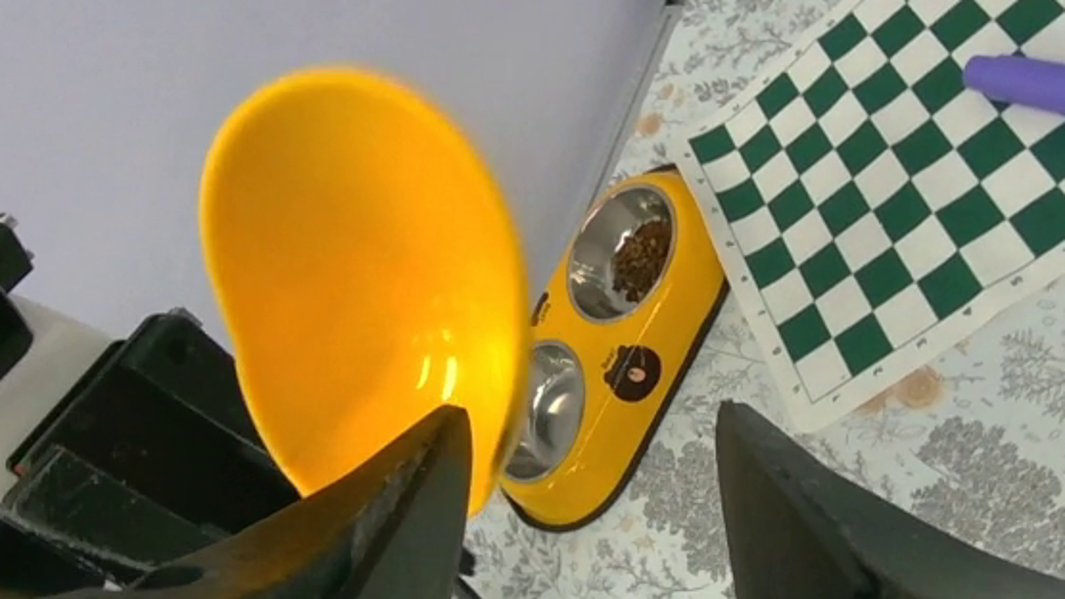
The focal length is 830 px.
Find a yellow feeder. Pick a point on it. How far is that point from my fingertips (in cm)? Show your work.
Where the fingertips would meet: pixel (592, 415), depth ≈ 14.9 cm
Yellow feeder: pixel (615, 350), depth ≈ 74.0 cm
Ahead = object depth − fingertip depth = 74.0 − 14.9 = 59.1 cm
Right of the fingertips ≈ 1.7 cm
Down from the fingertips ≈ 1.5 cm
Total distance = √(ahead² + right² + down²) = √(59.1² + 1.7² + 1.5²) = 59.1 cm
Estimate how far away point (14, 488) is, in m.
0.24
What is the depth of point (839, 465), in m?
0.60
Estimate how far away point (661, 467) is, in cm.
72.0
